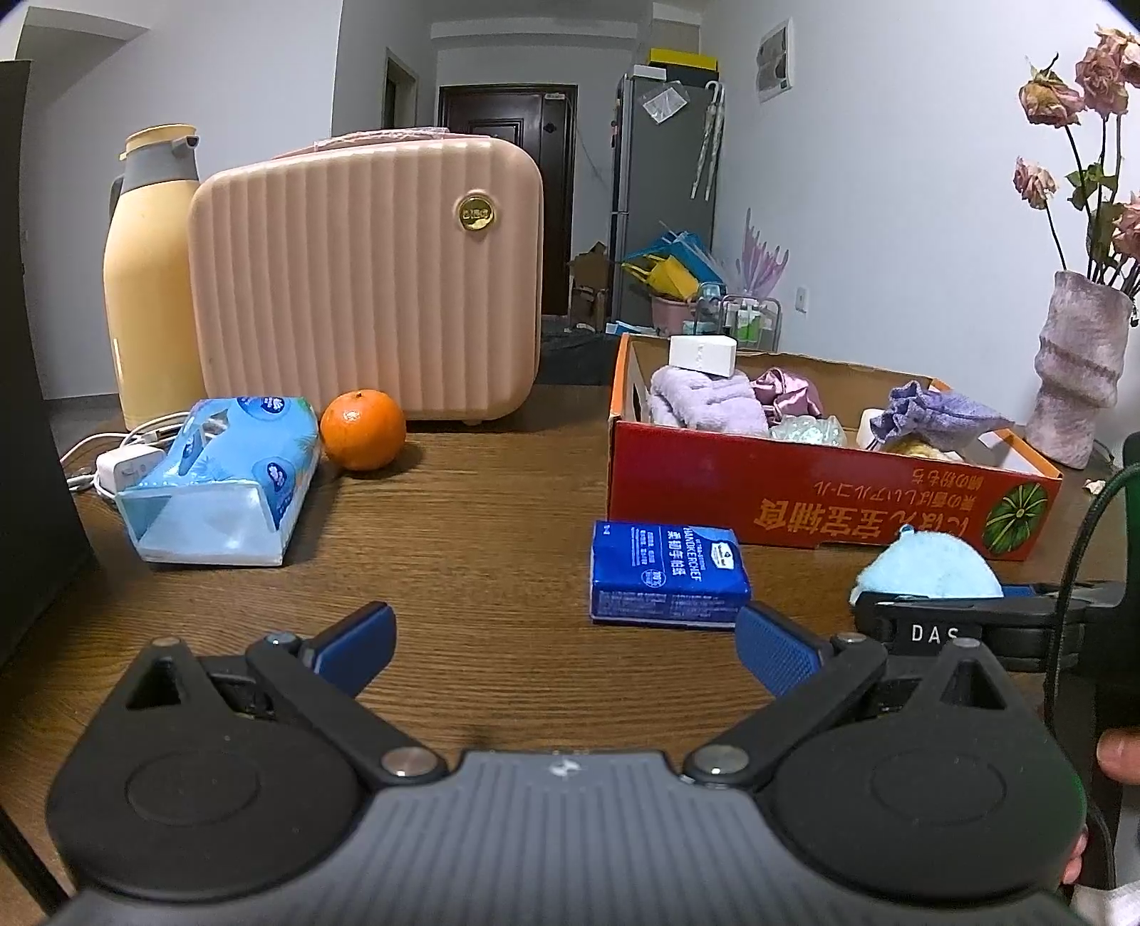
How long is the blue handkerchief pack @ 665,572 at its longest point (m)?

0.072 metres.

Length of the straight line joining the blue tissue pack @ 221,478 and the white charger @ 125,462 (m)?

0.148 metres.

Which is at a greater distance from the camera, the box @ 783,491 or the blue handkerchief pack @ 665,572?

The box.

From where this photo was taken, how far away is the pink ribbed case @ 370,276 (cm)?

35.6 centimetres.

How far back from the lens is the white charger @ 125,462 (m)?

0.283 metres.

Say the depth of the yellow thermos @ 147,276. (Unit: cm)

34.2 centimetres.

